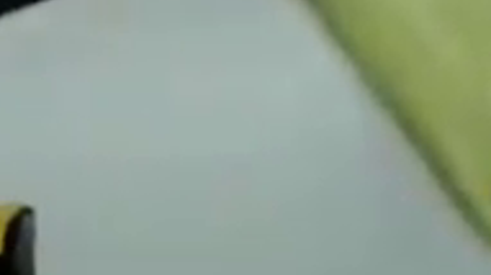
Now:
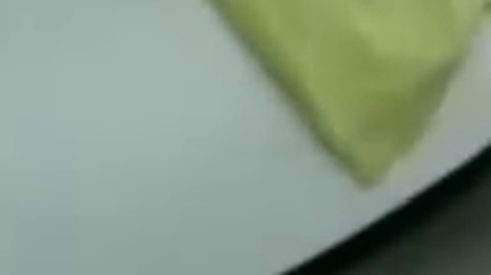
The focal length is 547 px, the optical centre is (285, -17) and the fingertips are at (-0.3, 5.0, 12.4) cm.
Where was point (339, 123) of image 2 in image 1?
[472, 186]
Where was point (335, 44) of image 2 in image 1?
[467, 109]
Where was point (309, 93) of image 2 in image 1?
[446, 157]
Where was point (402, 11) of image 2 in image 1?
out of view
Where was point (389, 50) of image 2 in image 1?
out of view
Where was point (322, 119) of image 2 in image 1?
[458, 182]
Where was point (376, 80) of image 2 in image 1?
out of view
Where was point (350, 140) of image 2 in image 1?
[482, 203]
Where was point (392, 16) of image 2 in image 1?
out of view
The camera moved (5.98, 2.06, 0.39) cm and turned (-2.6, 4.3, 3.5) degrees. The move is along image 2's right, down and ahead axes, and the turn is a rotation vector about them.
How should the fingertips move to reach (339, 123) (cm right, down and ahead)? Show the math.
Match in image 1: (472, 186)
Lens distortion: too large to triangulate
Estimated depth ≈ 27.1 cm
Right of the camera ≈ 2.7 cm
Down from the camera ≈ 7.1 cm
From the fingertips = (right, down, depth) − fingertips = (2.7, 7.1, 27.1) − (-0.3, 5.0, 12.4) = (3.0, 2.1, 14.7) cm
If I closed now, would that point be between the fingertips? no
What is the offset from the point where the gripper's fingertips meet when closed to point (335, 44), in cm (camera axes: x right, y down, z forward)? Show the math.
Match in image 1: (467, 109)
Lens distortion: too large to triangulate
Estimated depth ≈ 29.5 cm
Right of the camera = (x − centre x) × depth / focal length = (335 − 285) × 29.5 / 547 = 2.7 cm
Down from the camera = (y − centre y) × depth / focal length = (44 − (-17)) × 29.5 / 547 = 3.3 cm
From the fingertips = (right, down, depth) − fingertips = (2.7, 3.3, 29.5) − (-0.3, 5.0, 12.4) = (3.0, -1.7, 17.1) cm
If I closed now, would that point be between the fingertips? no
